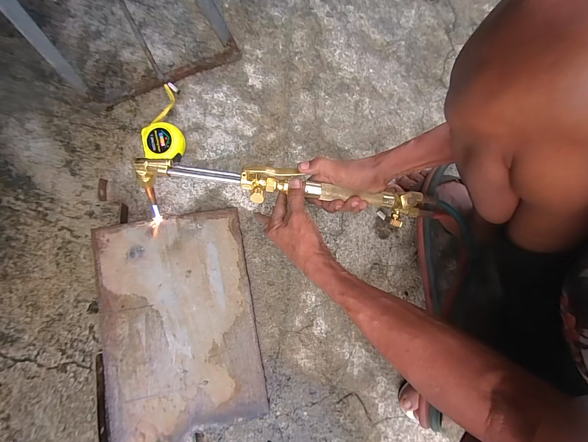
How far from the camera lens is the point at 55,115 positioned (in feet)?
1.821

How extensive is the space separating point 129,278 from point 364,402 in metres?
0.485

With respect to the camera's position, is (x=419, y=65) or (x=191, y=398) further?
(x=419, y=65)

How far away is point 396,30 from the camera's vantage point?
1.905 ft

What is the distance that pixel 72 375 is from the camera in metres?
0.504

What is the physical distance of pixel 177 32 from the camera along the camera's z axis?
58.0 centimetres

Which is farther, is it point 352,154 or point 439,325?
point 352,154

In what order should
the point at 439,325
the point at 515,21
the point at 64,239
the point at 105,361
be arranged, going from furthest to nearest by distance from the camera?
the point at 64,239
the point at 105,361
the point at 439,325
the point at 515,21

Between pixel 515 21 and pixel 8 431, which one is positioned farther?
pixel 8 431

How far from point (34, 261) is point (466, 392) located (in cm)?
71.1

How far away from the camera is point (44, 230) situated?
1.748 ft

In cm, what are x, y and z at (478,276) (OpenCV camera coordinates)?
(35.2, 10.5, 52.4)

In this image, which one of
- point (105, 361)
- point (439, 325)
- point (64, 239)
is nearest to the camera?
point (439, 325)

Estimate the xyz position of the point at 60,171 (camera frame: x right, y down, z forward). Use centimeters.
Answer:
(-46.3, -9.9, 54.5)

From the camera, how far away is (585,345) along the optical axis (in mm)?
249

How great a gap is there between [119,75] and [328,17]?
454 millimetres

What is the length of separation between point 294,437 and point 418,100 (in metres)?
0.697

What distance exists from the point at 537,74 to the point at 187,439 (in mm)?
640

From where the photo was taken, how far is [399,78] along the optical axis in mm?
571

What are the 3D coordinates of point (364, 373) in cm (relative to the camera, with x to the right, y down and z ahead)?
(13.3, 28.6, 51.8)

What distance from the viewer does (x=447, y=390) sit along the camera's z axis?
260mm

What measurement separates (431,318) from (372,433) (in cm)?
34.2

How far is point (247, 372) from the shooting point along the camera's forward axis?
0.507m
